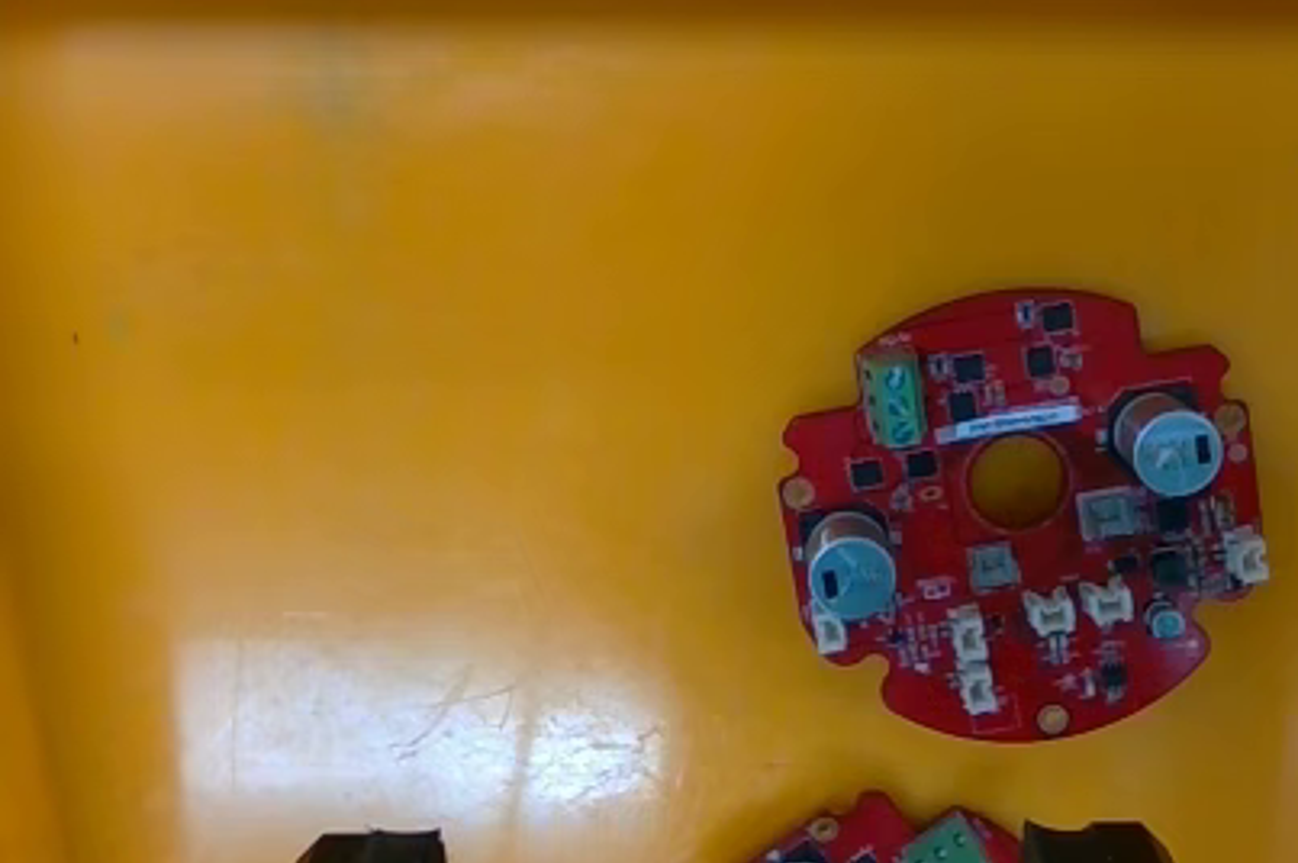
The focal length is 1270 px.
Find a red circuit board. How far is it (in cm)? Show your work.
Location: (1064, 371)
Endpoints: (790, 546), (1253, 484)
Size in pixels = √((1253 - 790)² + (546 - 484)²) = 467 px
True size ≈ 9.1 cm
Depth = focal length × true size / size in pixels = 1270 × 9.1 / 467 = 24.7 cm
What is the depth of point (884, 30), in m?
0.227
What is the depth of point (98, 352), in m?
0.246
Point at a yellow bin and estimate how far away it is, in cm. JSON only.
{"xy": [452, 33], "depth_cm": 22.8}
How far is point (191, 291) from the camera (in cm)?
24.2
